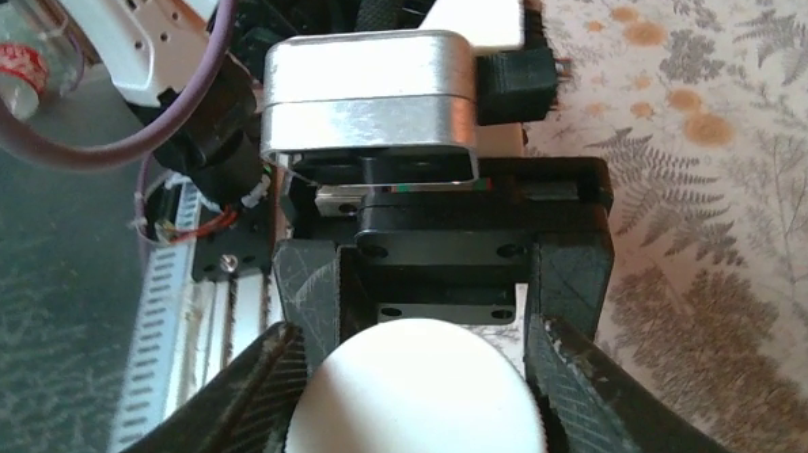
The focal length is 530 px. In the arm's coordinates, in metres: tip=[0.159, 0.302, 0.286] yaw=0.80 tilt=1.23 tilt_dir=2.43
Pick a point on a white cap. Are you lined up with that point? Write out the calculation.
White cap: pixel (414, 404)
Spot straight below the gripper: (417, 343)
Gap right in the picture ≈ 0.001 m
Gap up in the picture ≈ -0.014 m
Picture right, in the arm's axes = (cos(yaw), sin(yaw)) = (cos(0.80), sin(0.80)) = (0.697, 0.717)
Picture up, in the arm's axes = (-sin(yaw), cos(yaw)) = (-0.717, 0.697)
Move = gap right * picture right + gap up * picture up = 0.001 * (0.697, 0.717) + (-0.014) * (-0.717, 0.697) = (0.011, -0.009) m
New position = tip + move = (0.159, 0.302) + (0.011, -0.009) = (0.170, 0.293) m
Distance to move = sqrt(0.011^2 + (-0.009)^2) = 0.014 m
Lined up (within 0.02 m)? 0.014 < 0.02, so yes
